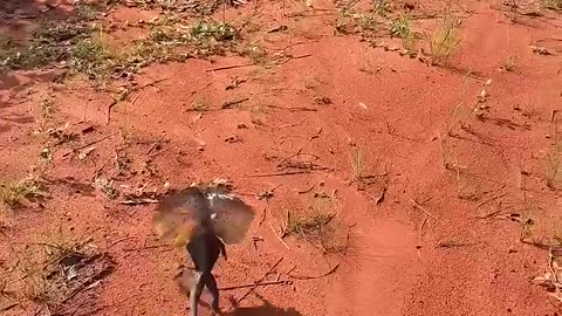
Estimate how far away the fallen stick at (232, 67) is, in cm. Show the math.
Endpoints: (205, 70), (253, 63)
True size ≈ 34.7 cm
Size in the image = √((253 - 205)² + (70 - 63)²) = 49 px
Focal length ≈ 720 px
Depth = focal length × true size / size in the image = 720 × 34.7 / 49 = 509.9 cm
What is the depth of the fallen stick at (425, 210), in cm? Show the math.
Endpoints: (410, 200), (436, 219)
True size ≈ 17.7 cm
Size in the image = √((436 - 410)² + (219 - 200)²) = 32 px
Depth = focal length × true size / size in the image = 720 × 17.7 / 32 = 398.2 cm
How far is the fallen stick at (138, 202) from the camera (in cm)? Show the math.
Endpoints: (118, 203), (158, 200)
True size ≈ 21.5 cm
Size in the image = √((158 - 118)² + (203 - 200)²) = 40 px
Depth = focal length × true size / size in the image = 720 × 21.5 / 40 = 387.0 cm
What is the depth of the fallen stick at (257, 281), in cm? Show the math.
Endpoints: (236, 299), (283, 258)
True size ≈ 29.6 cm
Size in the image = √((283 - 236)² + (299 - 258)²) = 62 px
Depth = focal length × true size / size in the image = 720 × 29.6 / 62 = 343.7 cm
